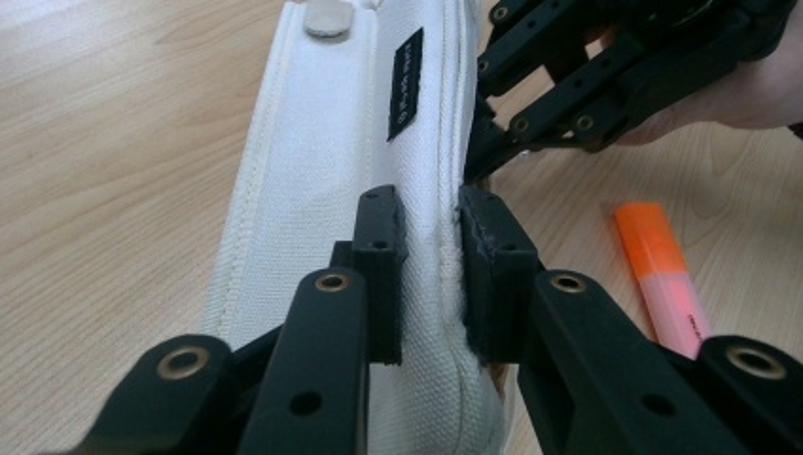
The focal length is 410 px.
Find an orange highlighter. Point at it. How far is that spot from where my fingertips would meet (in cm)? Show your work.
Where the fingertips would meet: at (438, 235), depth ≈ 11.2 cm
Orange highlighter: at (678, 317), depth ≈ 18.9 cm
Ahead = object depth - fingertip depth = 18.9 - 11.2 = 7.7 cm
Right of the fingertips ≈ 11.9 cm
Down from the fingertips ≈ 4.0 cm
Distance = √(ahead² + right² + down²) = √(7.7² + 11.9² + 4.0²) = 14.7 cm
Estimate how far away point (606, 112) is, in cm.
14.0
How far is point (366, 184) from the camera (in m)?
0.179
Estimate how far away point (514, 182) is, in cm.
22.5
